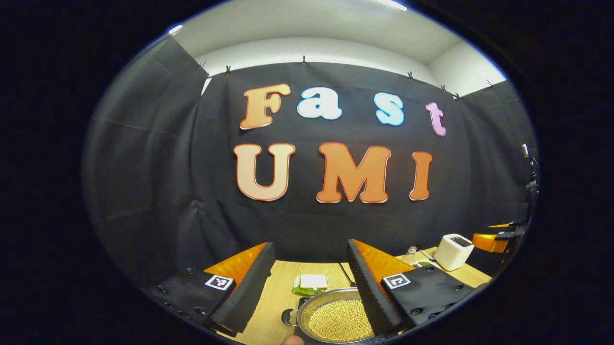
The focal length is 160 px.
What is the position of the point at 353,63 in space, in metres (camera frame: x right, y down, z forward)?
(0.294, -0.799, 0.688)

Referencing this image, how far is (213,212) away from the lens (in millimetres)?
735

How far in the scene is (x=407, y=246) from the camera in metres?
0.687

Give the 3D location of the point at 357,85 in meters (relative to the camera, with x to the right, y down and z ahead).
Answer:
(0.280, -0.568, 0.679)

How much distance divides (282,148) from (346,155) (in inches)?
11.70

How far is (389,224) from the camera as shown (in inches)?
27.40

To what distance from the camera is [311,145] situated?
69.5 centimetres

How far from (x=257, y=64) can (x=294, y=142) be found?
738 mm

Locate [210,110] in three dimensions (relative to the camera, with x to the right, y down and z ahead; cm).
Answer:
(-58.6, -44.9, 72.1)

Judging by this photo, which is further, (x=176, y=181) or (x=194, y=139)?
(x=194, y=139)

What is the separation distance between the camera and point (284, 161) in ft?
2.263

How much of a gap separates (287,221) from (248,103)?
716mm

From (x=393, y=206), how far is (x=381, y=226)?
133 millimetres

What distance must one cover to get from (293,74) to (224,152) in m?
0.636

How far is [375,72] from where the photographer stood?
2.202 ft

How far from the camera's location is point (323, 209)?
695 mm

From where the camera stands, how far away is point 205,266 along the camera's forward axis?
0.687 metres

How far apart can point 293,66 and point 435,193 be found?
47.89 inches

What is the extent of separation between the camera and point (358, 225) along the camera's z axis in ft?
2.291
